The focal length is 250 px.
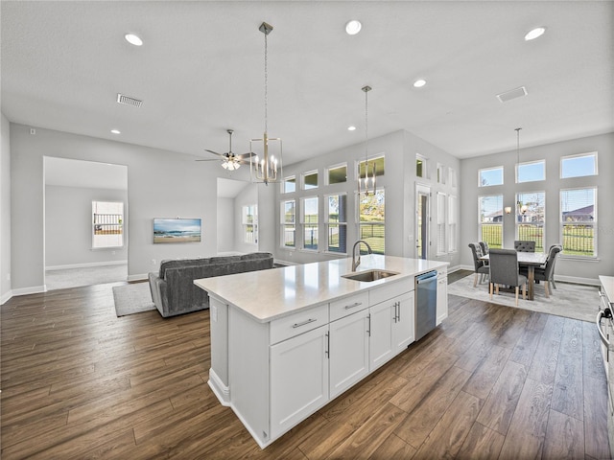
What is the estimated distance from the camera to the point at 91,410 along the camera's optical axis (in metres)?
1.90

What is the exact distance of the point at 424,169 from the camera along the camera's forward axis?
248 inches

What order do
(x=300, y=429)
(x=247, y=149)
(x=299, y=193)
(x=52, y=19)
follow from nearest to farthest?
1. (x=300, y=429)
2. (x=52, y=19)
3. (x=247, y=149)
4. (x=299, y=193)

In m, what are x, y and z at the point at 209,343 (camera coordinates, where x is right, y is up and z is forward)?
(-1.17, -1.37, 2.98)

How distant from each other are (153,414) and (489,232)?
28.6ft

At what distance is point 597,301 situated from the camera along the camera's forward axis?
443 centimetres

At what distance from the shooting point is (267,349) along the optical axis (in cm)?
151

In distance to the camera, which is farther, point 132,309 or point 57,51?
point 132,309

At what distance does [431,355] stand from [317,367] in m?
1.64

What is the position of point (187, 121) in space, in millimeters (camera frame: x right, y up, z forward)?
(-2380, 2170, 4926)

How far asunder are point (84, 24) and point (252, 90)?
1902 mm

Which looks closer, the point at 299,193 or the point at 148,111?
the point at 148,111

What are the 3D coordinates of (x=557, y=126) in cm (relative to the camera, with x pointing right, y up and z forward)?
(522, 216, 514)

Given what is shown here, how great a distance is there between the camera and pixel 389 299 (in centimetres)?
244

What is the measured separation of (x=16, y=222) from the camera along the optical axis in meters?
4.96

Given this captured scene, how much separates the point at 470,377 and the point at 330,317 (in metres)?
1.62

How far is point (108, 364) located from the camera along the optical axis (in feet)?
8.30

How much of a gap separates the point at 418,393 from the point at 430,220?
16.1 feet

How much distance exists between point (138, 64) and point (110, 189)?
711 cm

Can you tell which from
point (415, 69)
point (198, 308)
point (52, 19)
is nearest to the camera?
point (52, 19)

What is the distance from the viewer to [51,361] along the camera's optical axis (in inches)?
102

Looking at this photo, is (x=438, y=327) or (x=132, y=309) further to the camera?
(x=132, y=309)

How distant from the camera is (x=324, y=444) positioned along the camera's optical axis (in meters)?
1.61
